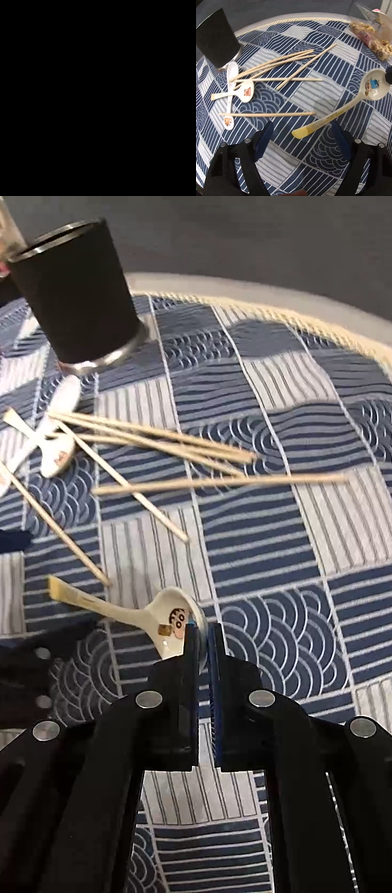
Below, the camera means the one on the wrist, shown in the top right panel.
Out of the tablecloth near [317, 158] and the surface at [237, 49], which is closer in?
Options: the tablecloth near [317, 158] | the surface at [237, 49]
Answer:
the tablecloth near [317, 158]
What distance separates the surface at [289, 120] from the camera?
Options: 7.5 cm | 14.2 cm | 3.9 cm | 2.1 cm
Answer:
14.2 cm
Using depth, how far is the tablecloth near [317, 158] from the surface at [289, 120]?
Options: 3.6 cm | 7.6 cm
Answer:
7.6 cm
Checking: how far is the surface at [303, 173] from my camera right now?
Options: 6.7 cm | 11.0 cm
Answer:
11.0 cm
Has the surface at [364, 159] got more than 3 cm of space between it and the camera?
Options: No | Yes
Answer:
Yes
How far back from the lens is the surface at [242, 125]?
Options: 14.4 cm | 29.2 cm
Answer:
14.4 cm
